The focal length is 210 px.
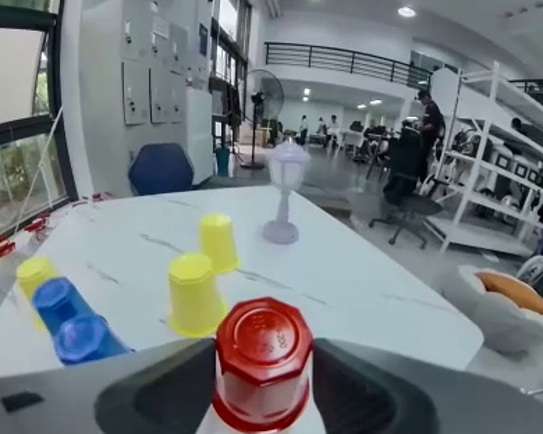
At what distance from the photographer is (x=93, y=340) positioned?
0.365 ft

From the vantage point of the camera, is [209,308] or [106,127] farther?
[106,127]

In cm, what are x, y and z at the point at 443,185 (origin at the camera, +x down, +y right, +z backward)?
(-40.0, 199.8, -208.5)

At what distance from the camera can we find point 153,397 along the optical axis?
2.09 inches

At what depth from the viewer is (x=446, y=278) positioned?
152.0 centimetres

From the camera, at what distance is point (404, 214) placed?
2190 millimetres

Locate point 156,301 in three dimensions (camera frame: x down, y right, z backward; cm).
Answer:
(11.4, -15.7, -25.0)

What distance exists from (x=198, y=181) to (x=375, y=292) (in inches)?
93.54

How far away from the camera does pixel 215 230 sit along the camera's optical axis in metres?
0.300

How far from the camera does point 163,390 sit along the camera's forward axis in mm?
58

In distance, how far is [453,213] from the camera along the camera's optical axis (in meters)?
2.055

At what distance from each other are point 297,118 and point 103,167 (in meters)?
4.554

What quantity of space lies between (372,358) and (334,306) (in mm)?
218

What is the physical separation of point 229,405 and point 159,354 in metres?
0.069

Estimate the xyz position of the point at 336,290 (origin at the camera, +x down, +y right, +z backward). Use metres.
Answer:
(0.112, 0.101, -0.307)

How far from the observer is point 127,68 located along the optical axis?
3.540ft

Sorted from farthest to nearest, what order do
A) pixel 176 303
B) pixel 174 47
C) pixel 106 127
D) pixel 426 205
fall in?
pixel 426 205, pixel 174 47, pixel 106 127, pixel 176 303

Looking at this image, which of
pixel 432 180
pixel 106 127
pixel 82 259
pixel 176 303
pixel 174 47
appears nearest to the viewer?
pixel 176 303

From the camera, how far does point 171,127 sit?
1.710 metres

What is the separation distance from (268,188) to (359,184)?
2.939 m

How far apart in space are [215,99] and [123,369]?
3.662m

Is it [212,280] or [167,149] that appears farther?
[167,149]

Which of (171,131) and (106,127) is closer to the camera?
(106,127)
